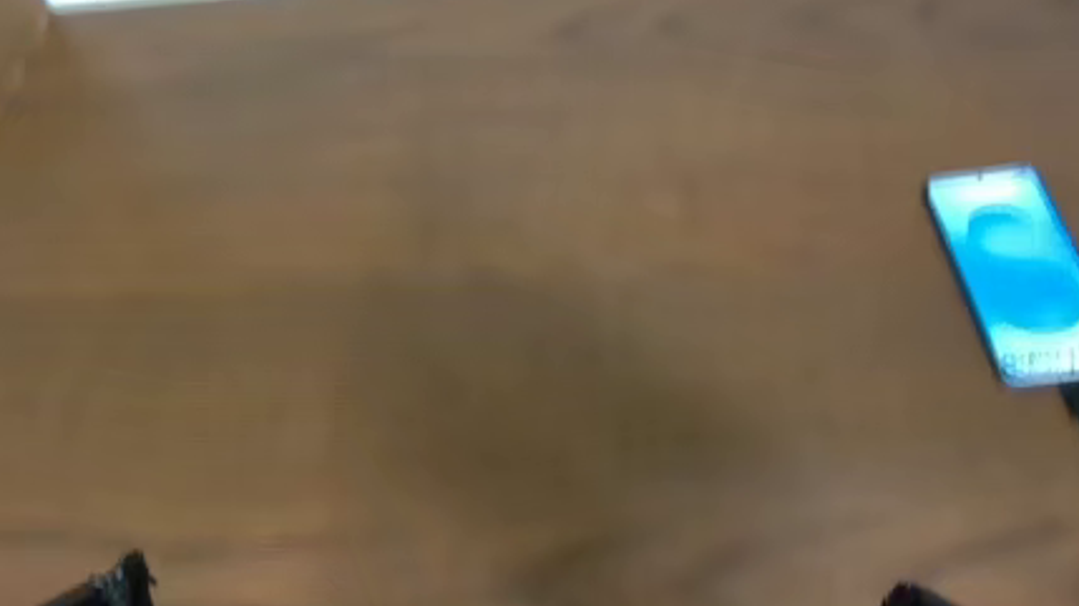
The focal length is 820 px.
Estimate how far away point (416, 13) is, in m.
0.733
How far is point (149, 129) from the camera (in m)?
0.693
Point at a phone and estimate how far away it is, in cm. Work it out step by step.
Location: (1042, 313)
Endpoints: (970, 300), (1077, 255)
Size in pixels = √((1077 - 970)² + (300 - 255)²) = 116 px
True size ≈ 7.7 cm
Distance = focal length · true size / size in pixels = 820 · 7.7 / 116 = 54.4 cm
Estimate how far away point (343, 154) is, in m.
0.649
